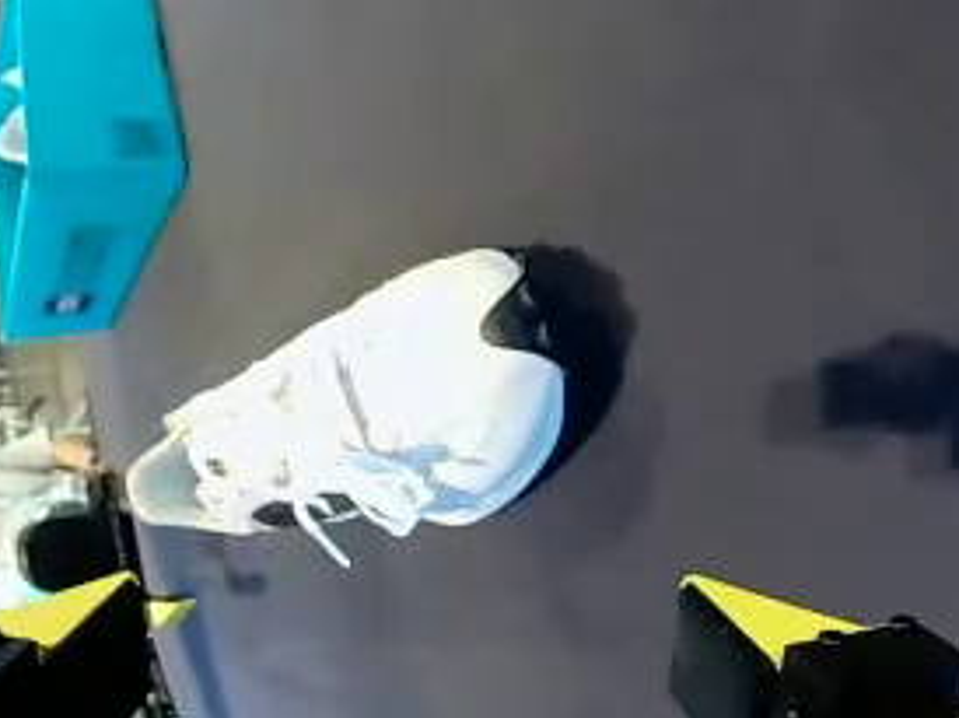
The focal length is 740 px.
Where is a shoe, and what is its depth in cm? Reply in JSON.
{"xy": [414, 408], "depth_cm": 26.5}
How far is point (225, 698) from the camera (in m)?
0.731
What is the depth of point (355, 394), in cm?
28.2
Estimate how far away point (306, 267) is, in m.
0.455
